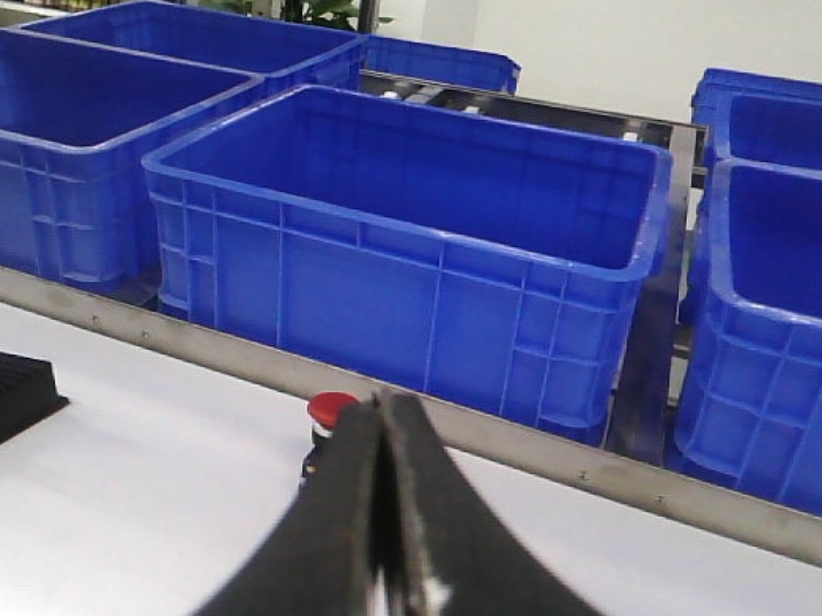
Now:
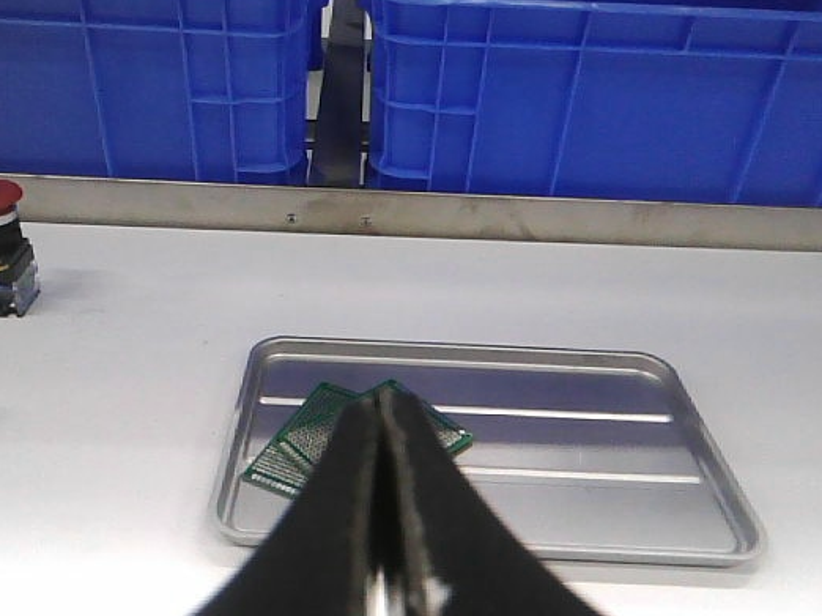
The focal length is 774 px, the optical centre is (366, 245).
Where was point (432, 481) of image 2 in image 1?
on the gripper
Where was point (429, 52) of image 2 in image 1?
[764, 360]
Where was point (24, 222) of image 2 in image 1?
hidden
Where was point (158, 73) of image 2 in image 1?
[490, 318]
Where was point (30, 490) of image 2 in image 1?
out of view
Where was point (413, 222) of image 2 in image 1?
[711, 515]
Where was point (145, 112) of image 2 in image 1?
[470, 346]
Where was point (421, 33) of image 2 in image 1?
[759, 341]
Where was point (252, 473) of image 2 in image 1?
out of view
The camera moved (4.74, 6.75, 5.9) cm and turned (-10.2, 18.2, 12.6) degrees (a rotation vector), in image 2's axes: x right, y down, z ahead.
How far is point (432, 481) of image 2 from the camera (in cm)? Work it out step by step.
Same point in image 1: it moves with the camera, so can't triangulate
Estimated depth ≈ 8.8 cm
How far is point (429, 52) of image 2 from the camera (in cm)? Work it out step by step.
Same point in image 1: (764, 360)
Lens distortion: small
With the camera's turn undone = (764, 360) rotated by (10.2, -18.2, -12.6) degrees = (489, 162)
Parallax in y = 162 − 52 = 110 px
Pixels from centre = 162 − 245 = -83 px
Depth = (focal length × move down − pixels from centre × move ahead) / parallax = (774 × 6.75 − (-83) × 5.9) / 110 = (5224.5 − (-489.7)) / 110 = 5714.2 / 110 = 51.9 cm
